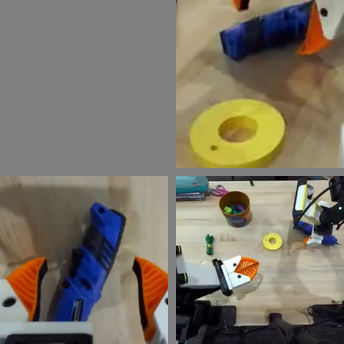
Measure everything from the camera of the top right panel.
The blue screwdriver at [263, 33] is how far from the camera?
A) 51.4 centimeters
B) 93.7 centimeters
A

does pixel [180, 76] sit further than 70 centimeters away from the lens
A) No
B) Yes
A

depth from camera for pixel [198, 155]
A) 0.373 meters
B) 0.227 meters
A

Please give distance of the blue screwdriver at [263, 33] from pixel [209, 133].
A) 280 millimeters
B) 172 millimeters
B

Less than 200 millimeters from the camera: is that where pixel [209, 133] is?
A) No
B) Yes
A

